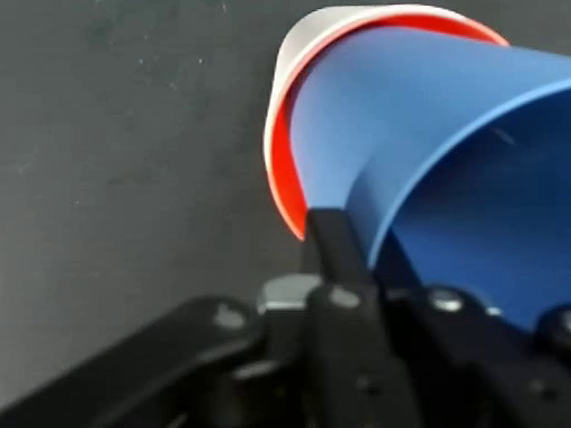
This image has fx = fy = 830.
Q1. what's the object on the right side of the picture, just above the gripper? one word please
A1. cup

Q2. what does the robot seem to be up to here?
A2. it seems to be stacking or unstacking nested cups.

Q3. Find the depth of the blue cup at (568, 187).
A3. 23.9 cm

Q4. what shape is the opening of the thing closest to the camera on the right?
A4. its opening is round.

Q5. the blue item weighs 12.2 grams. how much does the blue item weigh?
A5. 12.2 grams

